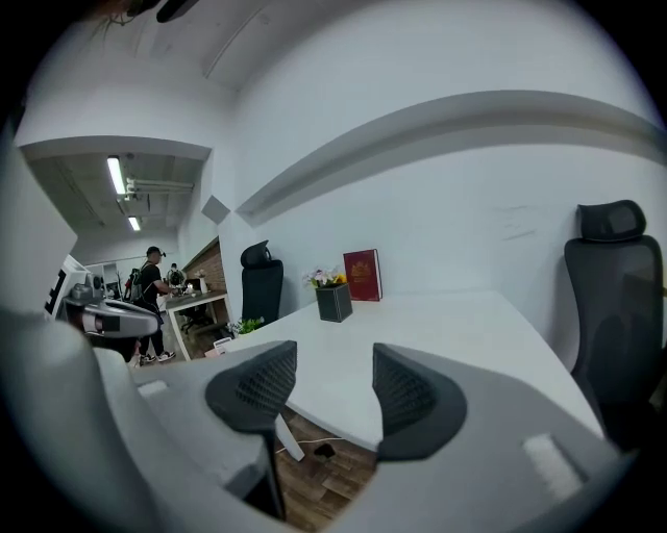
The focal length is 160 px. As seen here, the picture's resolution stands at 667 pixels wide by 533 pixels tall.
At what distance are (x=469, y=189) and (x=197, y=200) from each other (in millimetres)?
3285

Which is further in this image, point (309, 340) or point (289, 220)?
point (289, 220)

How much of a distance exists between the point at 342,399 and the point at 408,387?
20.5cm

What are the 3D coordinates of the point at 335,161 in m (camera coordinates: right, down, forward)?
(0.001, -0.552, 0.755)

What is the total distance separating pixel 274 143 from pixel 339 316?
1.025 m

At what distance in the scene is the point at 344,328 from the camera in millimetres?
458

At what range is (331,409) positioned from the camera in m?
0.186

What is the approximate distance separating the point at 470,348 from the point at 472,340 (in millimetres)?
28

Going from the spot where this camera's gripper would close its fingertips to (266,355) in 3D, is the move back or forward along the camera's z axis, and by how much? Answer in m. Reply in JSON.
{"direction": "back", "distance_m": 0.033}

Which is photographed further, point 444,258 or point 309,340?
point 444,258

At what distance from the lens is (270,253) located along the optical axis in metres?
1.169

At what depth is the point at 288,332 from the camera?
0.483 metres

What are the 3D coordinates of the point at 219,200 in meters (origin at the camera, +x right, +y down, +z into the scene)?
(-0.918, -0.514, 1.037)

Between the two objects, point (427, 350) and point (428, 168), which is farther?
point (428, 168)

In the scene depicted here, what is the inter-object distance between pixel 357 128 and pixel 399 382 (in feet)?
2.517

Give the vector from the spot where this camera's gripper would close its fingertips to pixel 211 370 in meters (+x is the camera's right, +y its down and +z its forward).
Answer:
(-0.044, -0.010, -0.059)

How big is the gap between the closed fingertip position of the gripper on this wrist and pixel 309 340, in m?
0.354

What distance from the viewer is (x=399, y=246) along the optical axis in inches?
25.83

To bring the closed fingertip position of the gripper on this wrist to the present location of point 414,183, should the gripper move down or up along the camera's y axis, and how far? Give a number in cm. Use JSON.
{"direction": "up", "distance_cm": 39.6}

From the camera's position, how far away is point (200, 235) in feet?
6.496

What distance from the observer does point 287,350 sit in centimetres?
9.1

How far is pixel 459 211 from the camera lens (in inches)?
19.84

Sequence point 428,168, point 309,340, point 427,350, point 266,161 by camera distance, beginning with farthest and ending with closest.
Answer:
point 266,161, point 428,168, point 309,340, point 427,350

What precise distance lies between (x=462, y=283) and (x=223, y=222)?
1.738m

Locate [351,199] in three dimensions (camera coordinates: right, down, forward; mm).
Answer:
(84, -327, 747)

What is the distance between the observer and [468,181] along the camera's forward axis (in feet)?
1.514

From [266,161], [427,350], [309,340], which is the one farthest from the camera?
[266,161]
